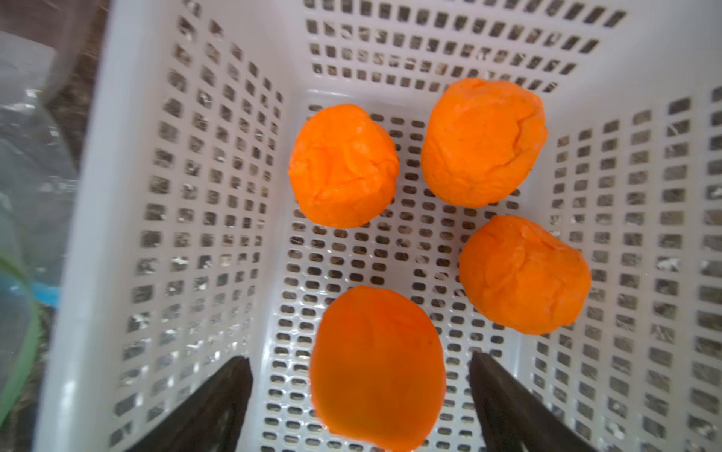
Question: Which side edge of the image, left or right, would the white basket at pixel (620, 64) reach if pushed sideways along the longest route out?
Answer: left

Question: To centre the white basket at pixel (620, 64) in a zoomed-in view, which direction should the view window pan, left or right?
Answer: right

